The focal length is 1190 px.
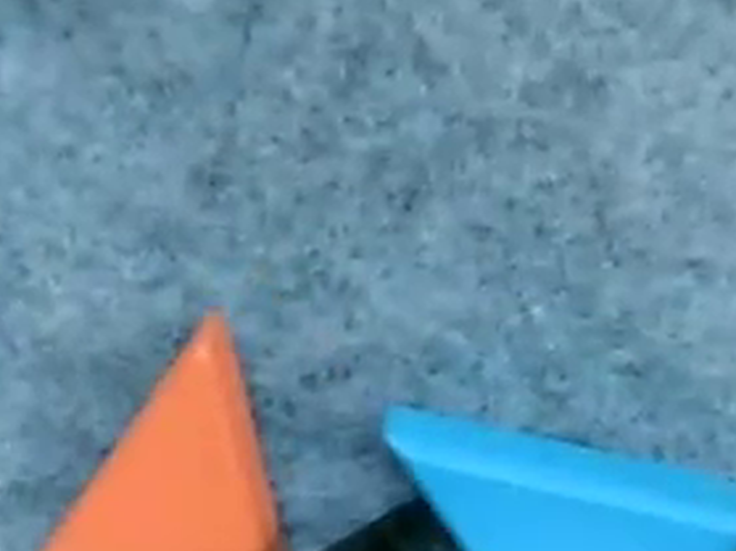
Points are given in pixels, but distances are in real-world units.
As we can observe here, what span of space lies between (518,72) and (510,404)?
0.102 ft

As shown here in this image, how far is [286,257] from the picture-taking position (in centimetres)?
10.8

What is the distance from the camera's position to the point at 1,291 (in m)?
0.113

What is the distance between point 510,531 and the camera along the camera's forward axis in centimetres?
10.7

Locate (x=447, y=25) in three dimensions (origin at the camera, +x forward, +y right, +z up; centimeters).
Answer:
(10.0, 0.7, 2.1)

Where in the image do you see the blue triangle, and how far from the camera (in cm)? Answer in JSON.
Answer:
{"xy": [579, 539], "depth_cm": 10.6}

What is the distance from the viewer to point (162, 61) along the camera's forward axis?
4.09 inches

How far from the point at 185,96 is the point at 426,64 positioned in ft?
0.068

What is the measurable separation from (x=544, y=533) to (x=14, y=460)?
0.170 feet

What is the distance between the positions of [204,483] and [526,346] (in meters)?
0.032

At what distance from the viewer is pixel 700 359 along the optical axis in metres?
0.107

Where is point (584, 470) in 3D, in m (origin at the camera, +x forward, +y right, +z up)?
(0.106, 0.019, -0.018)

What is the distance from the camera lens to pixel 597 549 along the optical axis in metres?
0.106

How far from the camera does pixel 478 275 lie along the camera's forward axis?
107 mm

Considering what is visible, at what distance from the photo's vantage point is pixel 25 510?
0.121 m
